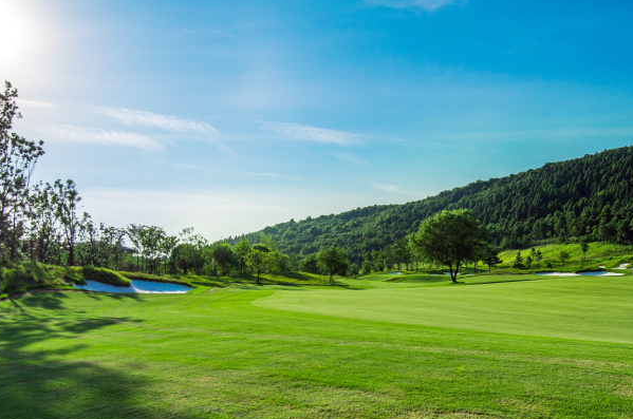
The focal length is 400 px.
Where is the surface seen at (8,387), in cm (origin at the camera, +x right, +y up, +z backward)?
(-505, -295, -587)

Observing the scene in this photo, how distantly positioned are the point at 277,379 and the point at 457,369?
3.04 meters

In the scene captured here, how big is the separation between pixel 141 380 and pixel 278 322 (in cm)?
729

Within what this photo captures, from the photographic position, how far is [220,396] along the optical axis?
5409 millimetres

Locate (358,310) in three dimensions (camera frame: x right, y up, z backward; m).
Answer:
(1.91, -5.02, -18.79)

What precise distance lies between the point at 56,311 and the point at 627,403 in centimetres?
2196

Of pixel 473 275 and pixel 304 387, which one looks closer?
pixel 304 387

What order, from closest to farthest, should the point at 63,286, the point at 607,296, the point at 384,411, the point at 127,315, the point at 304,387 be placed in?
the point at 384,411
the point at 304,387
the point at 127,315
the point at 607,296
the point at 63,286

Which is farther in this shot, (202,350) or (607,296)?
(607,296)

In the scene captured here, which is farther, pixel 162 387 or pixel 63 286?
pixel 63 286

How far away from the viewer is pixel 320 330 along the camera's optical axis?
11137 millimetres

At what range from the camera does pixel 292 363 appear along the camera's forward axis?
7187 mm

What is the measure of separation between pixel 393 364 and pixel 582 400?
9.38ft

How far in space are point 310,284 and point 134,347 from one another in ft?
204

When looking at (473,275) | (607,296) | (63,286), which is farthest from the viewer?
(473,275)

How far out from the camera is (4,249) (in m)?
74.1

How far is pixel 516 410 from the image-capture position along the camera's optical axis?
485 cm

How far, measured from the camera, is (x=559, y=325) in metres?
13.8

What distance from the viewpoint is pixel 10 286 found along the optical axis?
27.4 metres

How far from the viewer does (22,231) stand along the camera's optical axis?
64.6m

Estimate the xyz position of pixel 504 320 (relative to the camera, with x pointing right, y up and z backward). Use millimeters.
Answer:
(7071, -4386, -15380)

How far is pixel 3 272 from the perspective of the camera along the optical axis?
99.0 feet

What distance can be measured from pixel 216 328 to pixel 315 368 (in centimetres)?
583
